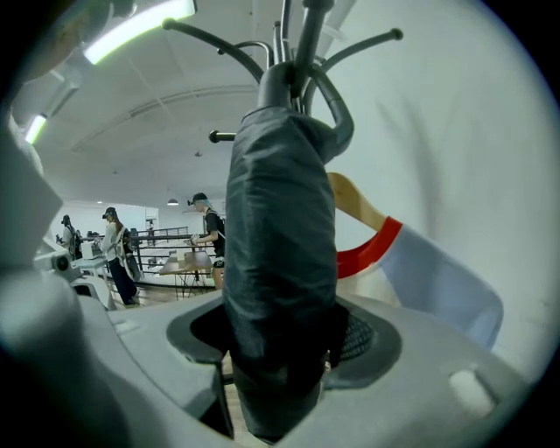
1. How far away from the viewer does the point at <315, 192> sit?
Estimated at 6.8 centimeters.
2. Tell me how far into the scene the folded dark umbrella seen at <280, 262> sits, measured from the camera.
The depth is 5.9 centimeters.
3. What's the camera's distance to the point at <179, 256>?
Somewhere near 156.4 centimeters.
4. Judging by depth only, is the point at <294, 136> nearer to the viewer than the point at <187, 152>?
yes
